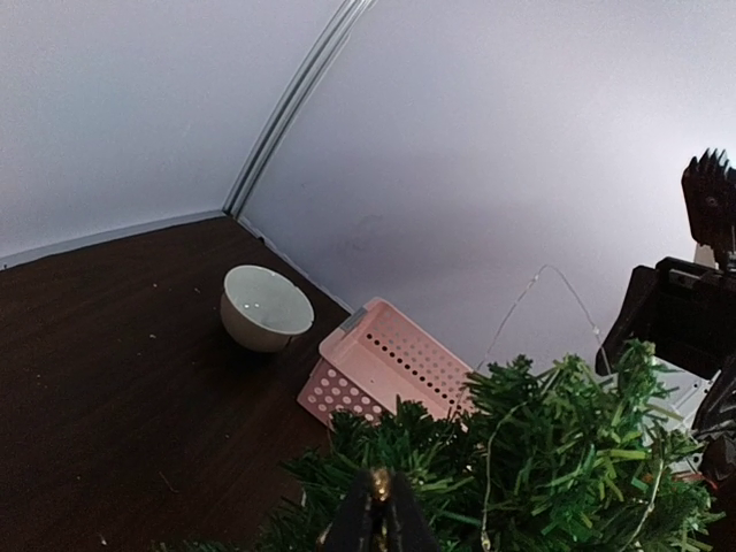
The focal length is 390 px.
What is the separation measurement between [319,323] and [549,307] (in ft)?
1.267

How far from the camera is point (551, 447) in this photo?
0.094m

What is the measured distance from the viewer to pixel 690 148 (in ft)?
1.577

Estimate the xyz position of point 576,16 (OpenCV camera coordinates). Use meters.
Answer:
(0.331, -0.451, 0.477)

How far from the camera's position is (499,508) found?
3.78 inches

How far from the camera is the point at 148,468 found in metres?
0.255

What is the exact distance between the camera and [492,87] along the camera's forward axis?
553mm

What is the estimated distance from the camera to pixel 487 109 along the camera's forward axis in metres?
0.566

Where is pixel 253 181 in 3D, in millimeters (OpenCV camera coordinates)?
(-238, -204, 695)

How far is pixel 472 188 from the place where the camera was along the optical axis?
0.607 m

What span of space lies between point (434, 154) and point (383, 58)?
19.4 cm

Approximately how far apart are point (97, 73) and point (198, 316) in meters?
0.307

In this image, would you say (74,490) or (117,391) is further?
(117,391)

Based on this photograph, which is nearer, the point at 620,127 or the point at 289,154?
the point at 620,127

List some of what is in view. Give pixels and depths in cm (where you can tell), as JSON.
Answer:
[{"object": "white bowl", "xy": [265, 305], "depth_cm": 48.1}, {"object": "needles", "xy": [552, 460]}]

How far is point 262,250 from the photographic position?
64.3cm

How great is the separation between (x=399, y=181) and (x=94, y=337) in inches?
20.02

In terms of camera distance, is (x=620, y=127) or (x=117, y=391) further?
(x=620, y=127)
